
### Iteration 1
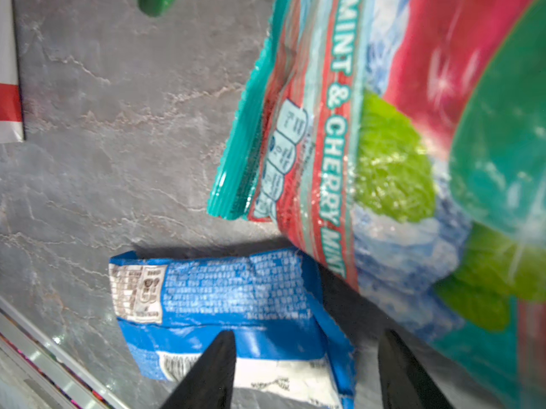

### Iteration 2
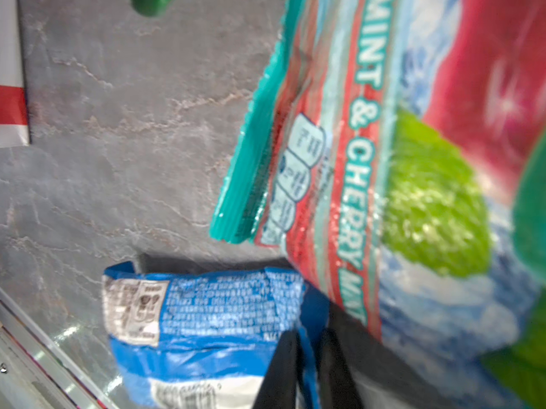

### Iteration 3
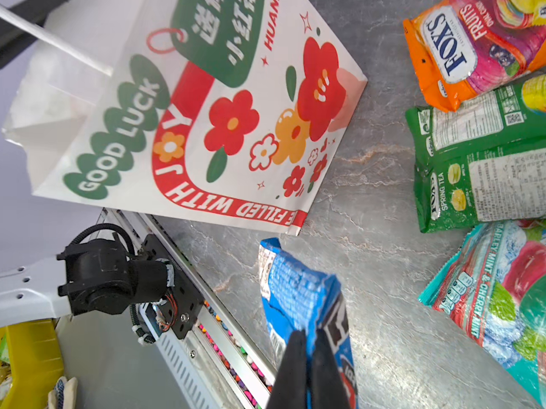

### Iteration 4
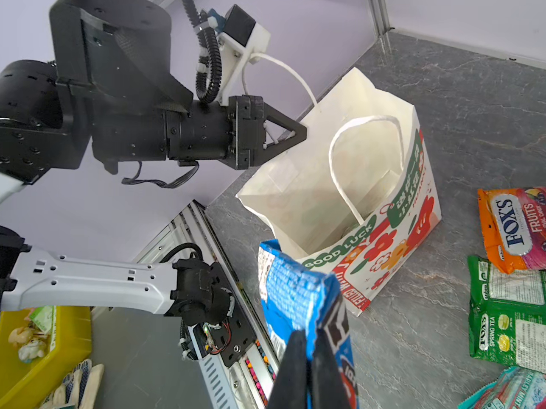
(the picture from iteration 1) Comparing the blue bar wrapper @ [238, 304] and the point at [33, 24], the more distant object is the point at [33, 24].
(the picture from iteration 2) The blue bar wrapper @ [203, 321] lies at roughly 0.114 metres from the camera.
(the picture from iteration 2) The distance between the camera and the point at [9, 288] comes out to 0.267 metres.
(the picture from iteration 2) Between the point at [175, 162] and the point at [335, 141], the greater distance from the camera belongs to the point at [175, 162].
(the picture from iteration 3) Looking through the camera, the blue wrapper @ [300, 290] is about 0.091 metres away.
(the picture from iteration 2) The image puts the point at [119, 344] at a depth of 0.137 metres.
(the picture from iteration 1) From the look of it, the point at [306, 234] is 0.078 metres from the camera.
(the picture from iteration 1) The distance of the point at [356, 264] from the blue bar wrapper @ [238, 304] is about 0.058 metres.
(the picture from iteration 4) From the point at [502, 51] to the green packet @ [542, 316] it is 0.515 metres.
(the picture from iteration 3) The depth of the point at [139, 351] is 0.541 metres.
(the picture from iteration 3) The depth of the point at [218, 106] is 0.190 metres.
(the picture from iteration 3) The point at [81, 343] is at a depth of 0.672 metres.
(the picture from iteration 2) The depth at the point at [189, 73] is 0.109 metres.
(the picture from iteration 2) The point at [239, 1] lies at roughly 0.090 metres from the camera.
